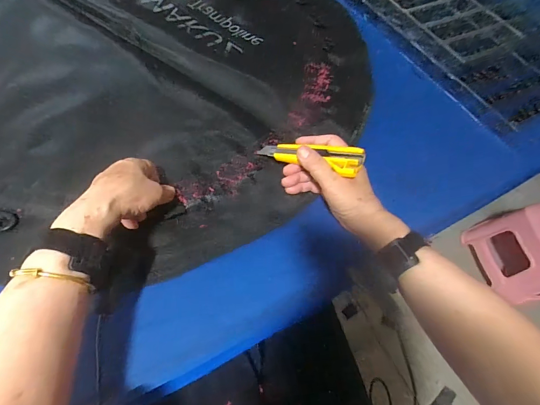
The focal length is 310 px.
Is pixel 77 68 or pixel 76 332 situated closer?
pixel 76 332

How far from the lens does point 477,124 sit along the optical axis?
547 millimetres

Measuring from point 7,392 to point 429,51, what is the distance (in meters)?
0.738

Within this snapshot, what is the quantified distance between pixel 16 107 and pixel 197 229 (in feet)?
1.125

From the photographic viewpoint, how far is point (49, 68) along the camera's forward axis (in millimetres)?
515

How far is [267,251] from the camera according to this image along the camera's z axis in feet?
1.461

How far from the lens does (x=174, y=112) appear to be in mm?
505

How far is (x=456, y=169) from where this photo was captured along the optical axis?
59.1cm

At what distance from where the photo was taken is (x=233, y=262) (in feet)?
1.408

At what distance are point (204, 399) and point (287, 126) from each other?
1.358 feet

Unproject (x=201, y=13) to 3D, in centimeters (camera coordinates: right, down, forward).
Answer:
(-14.2, -39.0, 64.3)

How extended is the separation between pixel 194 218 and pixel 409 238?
0.265 metres

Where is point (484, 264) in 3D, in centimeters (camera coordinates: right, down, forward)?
(77.1, 22.4, 115.6)

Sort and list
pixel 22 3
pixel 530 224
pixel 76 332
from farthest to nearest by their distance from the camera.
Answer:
pixel 530 224 > pixel 22 3 > pixel 76 332

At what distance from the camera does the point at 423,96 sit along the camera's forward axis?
2.106 ft

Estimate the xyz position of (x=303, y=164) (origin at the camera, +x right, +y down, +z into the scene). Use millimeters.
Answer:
(42, -48, 399)

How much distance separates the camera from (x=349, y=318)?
3.577ft

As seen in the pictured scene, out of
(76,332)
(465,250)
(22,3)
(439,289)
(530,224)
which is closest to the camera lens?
(76,332)

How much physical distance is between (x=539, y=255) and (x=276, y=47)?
97.8cm

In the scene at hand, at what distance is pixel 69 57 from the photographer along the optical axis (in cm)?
53.3

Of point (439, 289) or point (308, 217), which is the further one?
point (308, 217)

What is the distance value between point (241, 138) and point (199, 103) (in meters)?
0.101

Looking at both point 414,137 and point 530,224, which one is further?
point 530,224
